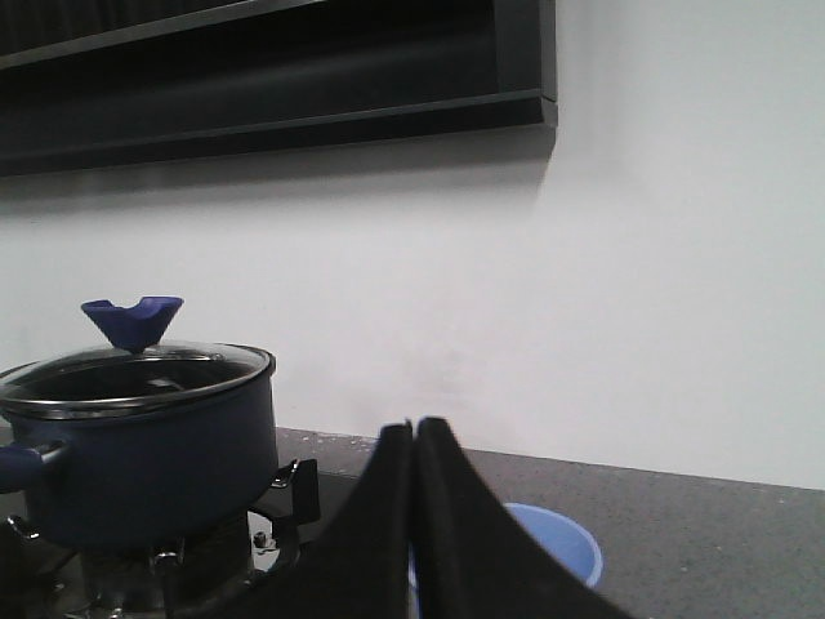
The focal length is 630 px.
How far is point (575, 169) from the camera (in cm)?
54.4
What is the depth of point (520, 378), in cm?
59.3
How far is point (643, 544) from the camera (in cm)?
45.6
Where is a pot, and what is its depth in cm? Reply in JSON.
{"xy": [145, 444], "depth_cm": 35.3}
